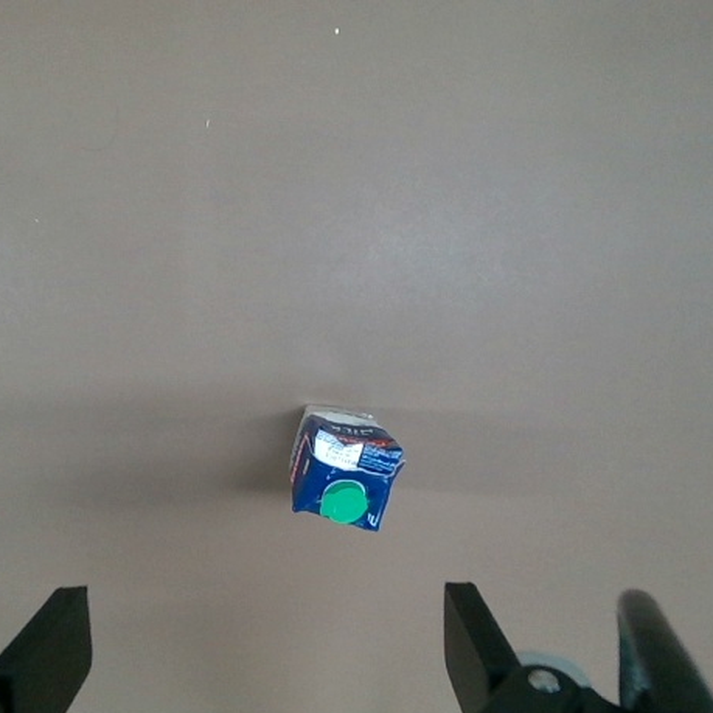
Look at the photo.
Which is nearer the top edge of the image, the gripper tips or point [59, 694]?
The gripper tips

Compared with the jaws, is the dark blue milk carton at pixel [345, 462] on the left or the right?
Right

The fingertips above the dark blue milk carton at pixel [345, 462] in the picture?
No

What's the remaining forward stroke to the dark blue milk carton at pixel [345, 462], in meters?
0.269m

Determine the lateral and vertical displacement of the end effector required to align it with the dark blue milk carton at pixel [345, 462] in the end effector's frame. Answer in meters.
Right by 0.041m / down by 0.034m

